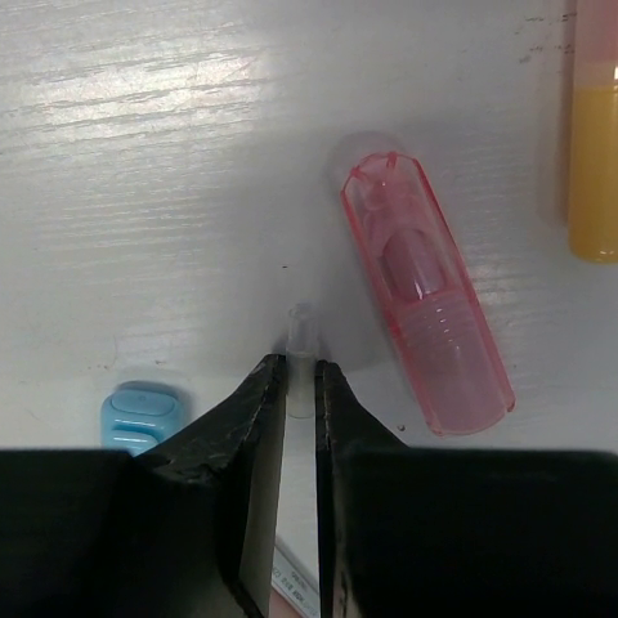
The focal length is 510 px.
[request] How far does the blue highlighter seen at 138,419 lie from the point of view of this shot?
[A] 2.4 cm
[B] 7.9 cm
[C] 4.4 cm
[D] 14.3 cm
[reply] D
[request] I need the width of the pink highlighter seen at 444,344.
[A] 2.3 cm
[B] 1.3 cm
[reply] A
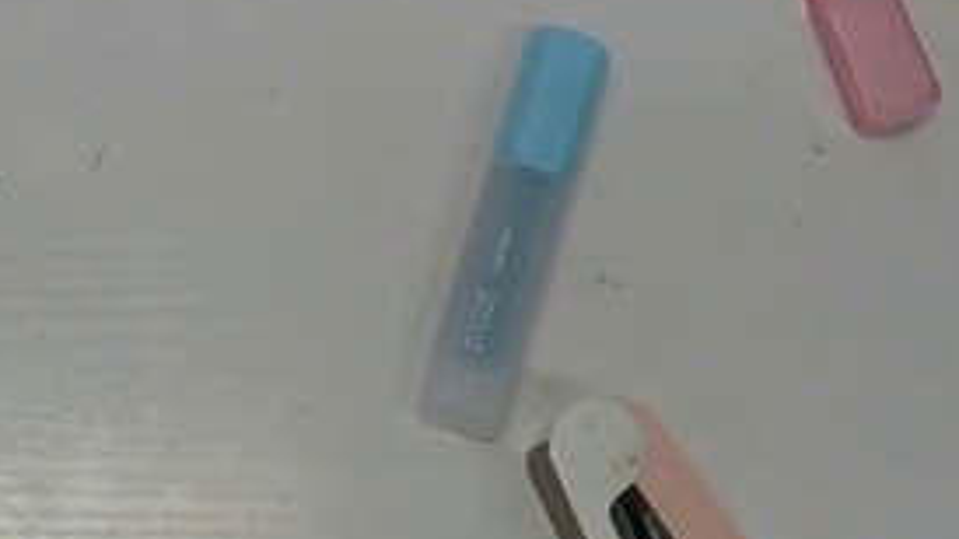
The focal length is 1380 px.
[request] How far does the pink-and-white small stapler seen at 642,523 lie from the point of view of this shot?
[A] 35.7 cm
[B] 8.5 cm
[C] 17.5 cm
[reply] A
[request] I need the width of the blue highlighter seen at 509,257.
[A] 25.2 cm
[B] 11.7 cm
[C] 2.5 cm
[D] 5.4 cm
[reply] C
